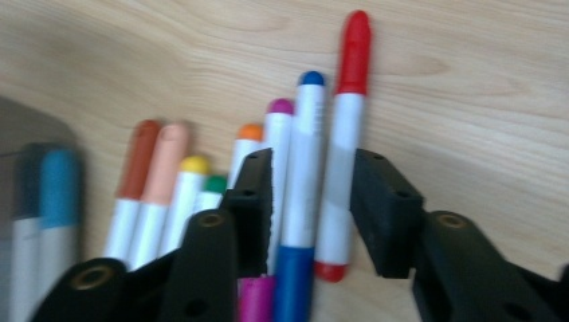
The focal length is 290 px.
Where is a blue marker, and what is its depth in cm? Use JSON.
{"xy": [295, 258], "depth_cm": 13.7}
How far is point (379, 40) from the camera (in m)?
0.16
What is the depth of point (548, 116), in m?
0.14
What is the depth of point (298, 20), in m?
0.17
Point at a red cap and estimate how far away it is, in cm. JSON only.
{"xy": [356, 46], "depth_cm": 14.5}
